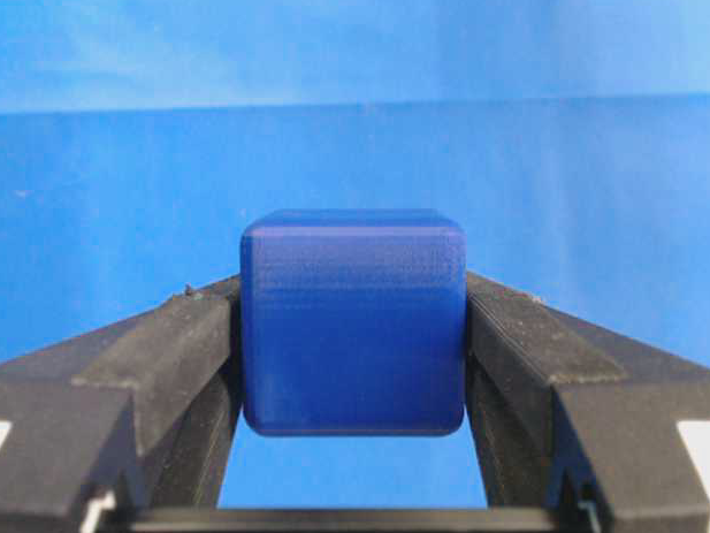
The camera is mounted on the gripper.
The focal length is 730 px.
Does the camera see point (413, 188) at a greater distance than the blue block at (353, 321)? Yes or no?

Yes.

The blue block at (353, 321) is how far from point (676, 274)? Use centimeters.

approx 25.5 cm

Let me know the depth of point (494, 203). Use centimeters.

About 34.1 cm.

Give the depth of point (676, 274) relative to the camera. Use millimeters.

342 mm or so.

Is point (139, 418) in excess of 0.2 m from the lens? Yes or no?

No.

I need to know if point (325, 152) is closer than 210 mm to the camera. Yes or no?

No.

